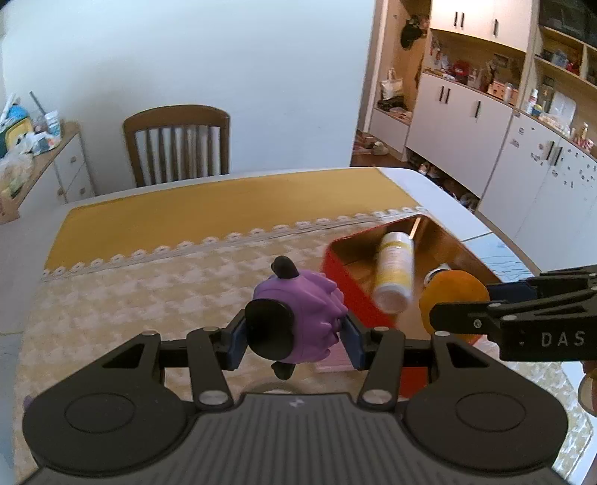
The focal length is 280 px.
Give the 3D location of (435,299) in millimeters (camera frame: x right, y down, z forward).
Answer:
(93, 34, 168)

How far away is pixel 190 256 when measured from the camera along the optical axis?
0.357 meters

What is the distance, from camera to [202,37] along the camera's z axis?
2.569ft

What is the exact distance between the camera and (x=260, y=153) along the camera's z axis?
1.220 meters

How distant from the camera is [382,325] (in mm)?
237

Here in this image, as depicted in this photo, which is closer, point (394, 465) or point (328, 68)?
point (394, 465)

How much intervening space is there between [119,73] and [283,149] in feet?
2.669

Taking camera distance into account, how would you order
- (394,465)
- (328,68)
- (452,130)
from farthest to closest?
(452,130)
(328,68)
(394,465)

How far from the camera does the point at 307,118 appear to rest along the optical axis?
1188 mm

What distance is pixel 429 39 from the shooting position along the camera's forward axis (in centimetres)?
179.4

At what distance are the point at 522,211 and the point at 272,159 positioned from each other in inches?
68.51

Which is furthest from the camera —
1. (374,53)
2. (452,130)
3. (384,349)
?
(374,53)

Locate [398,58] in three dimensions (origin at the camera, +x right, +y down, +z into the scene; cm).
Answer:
(113.4, -210.1, 241.6)

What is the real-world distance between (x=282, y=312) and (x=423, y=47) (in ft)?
10.491

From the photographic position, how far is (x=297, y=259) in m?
0.371

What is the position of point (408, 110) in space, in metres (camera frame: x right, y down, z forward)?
(1.226, -1.513, 2.612)

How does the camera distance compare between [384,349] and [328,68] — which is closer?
[384,349]

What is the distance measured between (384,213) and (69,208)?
24.11 inches

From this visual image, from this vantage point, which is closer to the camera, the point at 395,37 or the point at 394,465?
the point at 394,465

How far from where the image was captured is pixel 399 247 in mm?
325

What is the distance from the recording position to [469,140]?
178.3 cm

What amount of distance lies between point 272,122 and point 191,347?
1.209 m

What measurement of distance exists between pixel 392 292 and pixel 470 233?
0.309 metres
